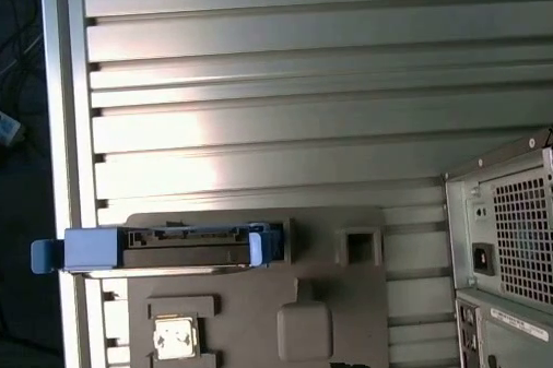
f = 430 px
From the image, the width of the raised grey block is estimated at 0.029m.
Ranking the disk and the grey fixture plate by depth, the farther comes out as the grey fixture plate.
